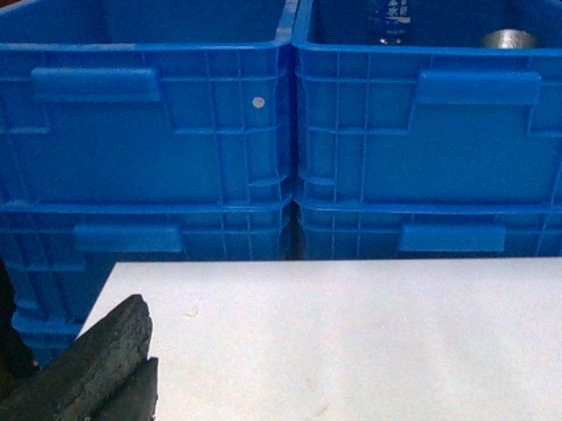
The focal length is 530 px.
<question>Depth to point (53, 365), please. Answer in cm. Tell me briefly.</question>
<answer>Point (53, 365) sits 8.6 cm from the camera.</answer>
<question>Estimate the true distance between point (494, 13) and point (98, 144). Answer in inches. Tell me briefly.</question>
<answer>Going straight from point (494, 13) to point (98, 144) covers 24.8 in.</answer>
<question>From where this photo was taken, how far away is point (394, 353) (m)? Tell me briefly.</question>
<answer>The distance between the lens and point (394, 353) is 0.424 m.</answer>
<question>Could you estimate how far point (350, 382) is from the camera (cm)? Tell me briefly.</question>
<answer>The distance between the lens and point (350, 382) is 40.2 cm.</answer>
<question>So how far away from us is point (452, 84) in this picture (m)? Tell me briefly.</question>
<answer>In camera coordinates, point (452, 84) has a depth of 0.426 m.</answer>
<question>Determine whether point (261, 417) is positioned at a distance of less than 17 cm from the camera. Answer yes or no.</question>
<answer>no</answer>
